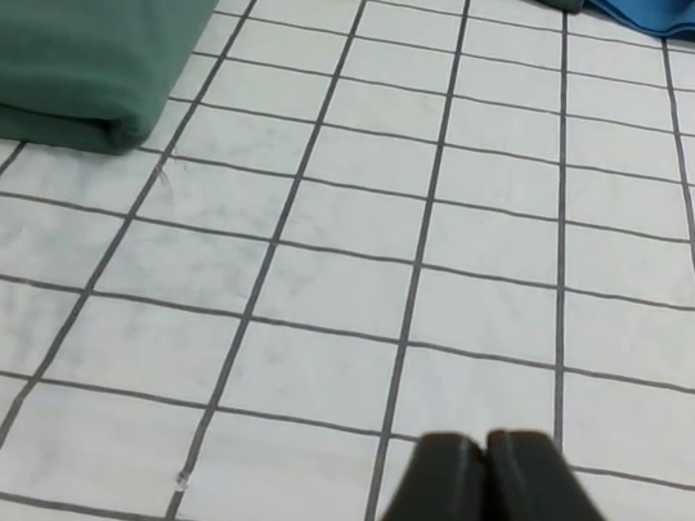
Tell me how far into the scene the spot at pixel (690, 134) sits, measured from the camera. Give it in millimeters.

About 471 millimeters.

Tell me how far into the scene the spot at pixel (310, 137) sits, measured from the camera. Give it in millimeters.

About 440 millimeters.

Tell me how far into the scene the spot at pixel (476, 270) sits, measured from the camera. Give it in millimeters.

About 383 millimeters.

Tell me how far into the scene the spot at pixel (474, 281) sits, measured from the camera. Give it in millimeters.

About 377 millimeters.

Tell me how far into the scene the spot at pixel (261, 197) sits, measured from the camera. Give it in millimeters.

About 405 millimeters.

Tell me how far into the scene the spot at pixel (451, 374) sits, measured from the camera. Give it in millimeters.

About 341 millimeters.

